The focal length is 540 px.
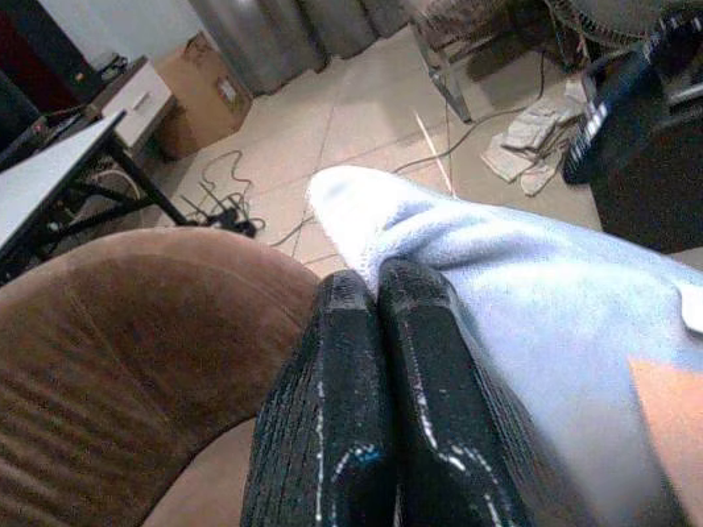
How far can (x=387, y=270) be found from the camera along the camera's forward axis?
94 mm

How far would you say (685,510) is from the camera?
0.261ft

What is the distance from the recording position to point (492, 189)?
1.51 metres

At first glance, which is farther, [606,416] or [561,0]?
[561,0]

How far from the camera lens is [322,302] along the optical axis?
8.8 centimetres

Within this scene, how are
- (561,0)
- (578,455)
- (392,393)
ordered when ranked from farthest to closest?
(561,0) → (578,455) → (392,393)

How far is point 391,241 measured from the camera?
0.321 ft

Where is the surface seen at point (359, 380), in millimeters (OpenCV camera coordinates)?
(1, 14, 65)

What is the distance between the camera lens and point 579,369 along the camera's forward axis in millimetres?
95

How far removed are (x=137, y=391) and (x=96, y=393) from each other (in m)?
0.06

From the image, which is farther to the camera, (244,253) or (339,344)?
(244,253)

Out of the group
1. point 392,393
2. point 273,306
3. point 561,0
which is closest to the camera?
point 392,393

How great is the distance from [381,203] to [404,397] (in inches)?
1.87

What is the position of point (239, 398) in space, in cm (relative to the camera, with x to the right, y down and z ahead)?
(-16.7, 20.0, 80.2)

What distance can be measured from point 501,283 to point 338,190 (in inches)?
1.51

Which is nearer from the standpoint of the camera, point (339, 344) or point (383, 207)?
point (339, 344)

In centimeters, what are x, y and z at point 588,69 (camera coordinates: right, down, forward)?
(48.1, -39.6, 110.0)

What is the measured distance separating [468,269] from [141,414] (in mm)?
787

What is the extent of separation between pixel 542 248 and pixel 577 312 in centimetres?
1.3

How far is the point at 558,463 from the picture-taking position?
0.291ft

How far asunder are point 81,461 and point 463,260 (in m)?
0.80

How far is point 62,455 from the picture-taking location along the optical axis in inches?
28.68

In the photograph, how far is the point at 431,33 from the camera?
1574 millimetres
